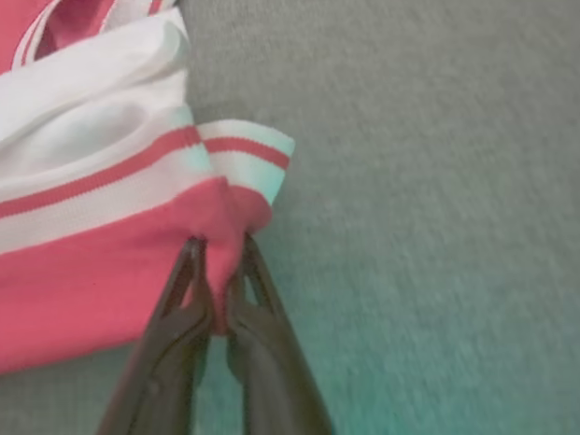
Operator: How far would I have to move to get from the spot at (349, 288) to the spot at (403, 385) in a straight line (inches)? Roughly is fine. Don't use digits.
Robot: One inch.
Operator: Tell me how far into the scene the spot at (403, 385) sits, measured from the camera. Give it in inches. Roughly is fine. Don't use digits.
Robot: Five inches.
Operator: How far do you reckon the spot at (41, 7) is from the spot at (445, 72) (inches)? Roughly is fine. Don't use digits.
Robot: Six inches.
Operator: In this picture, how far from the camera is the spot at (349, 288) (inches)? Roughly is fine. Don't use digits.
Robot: Five inches.
